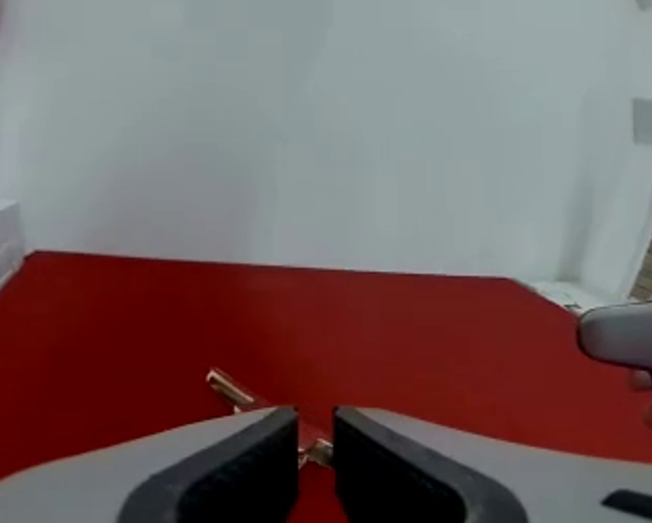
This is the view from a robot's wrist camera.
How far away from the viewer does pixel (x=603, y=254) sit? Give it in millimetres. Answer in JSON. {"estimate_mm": 1288}
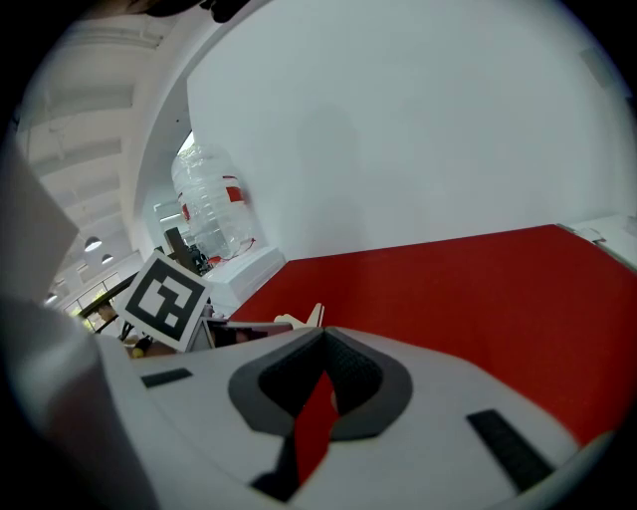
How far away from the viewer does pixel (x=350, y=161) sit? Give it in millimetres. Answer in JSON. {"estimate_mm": 429}
